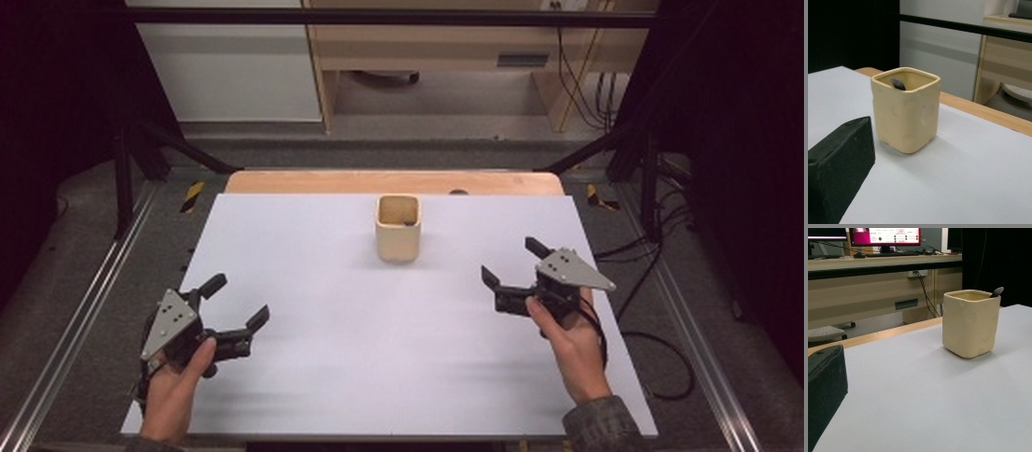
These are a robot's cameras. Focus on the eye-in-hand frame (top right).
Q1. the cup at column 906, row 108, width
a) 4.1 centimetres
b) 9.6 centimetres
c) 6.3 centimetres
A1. b) 9.6 centimetres

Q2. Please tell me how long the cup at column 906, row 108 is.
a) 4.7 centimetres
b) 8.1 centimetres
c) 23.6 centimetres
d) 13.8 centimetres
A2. d) 13.8 centimetres

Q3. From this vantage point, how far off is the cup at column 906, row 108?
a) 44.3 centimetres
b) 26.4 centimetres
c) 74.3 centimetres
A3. b) 26.4 centimetres

